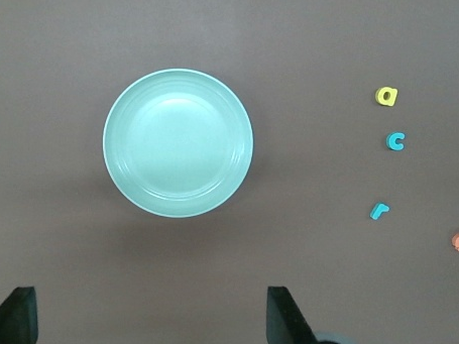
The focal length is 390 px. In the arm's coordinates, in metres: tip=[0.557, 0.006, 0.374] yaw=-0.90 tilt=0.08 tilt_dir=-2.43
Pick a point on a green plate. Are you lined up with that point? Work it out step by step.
Green plate: at (177, 144)
Going straight down, the gripper lands at: (169, 148)
Gap right in the picture ≈ 0.010 m
Gap up in the picture ≈ 0.005 m
Picture right, in the arm's axes = (cos(yaw), sin(yaw)) = (cos(-0.90), sin(-0.90)) = (0.622, -0.783)
Picture up, in the arm's axes = (-sin(yaw), cos(yaw)) = (0.783, 0.622)
Move = gap right * picture right + gap up * picture up = 0.010 * (0.622, -0.783) + 0.005 * (0.783, 0.622) = (0.010, -0.005) m
Goal = tip + move = (0.557, 0.006) + (0.010, -0.005) = (0.567, 0.001) m
Length of the move = sqrt(0.010^2 + (-0.005)^2) = 0.011 m
Lined up (within 0.02 m)? 0.011 < 0.02, so yes
